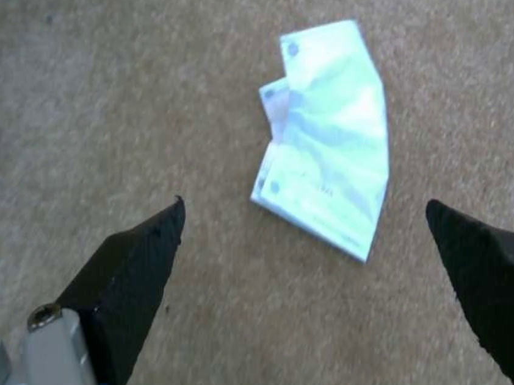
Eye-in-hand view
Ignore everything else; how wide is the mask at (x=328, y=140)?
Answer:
8.6 centimeters
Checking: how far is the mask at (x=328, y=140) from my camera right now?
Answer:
21.1 centimeters
